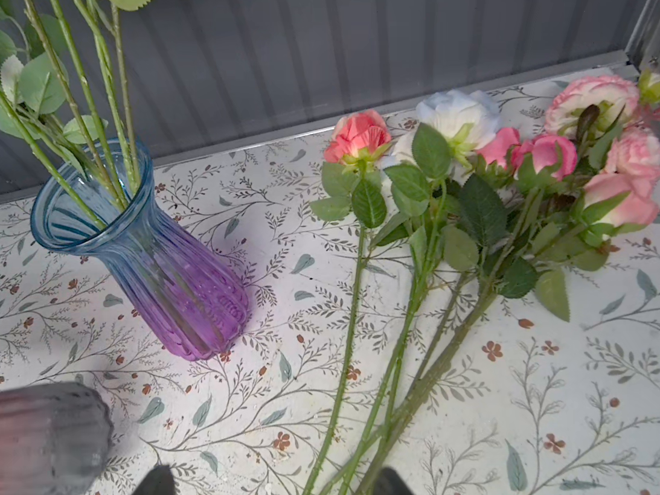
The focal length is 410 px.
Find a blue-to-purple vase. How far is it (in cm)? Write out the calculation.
Location: (186, 294)
Opposite edges: (60, 169), (245, 322)
Size in the image = sqrt((245 - 60)^2 + (322 - 169)^2) = 240 px
Real size ≈ 21.9 cm
Distance from the camera = focal length * real size / size in the image = 410 * 21.9 / 240 = 37.4 cm
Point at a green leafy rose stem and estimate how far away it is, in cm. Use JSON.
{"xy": [363, 259], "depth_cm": 45.8}
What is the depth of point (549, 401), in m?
0.337
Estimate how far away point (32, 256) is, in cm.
62.7
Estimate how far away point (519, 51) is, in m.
0.527
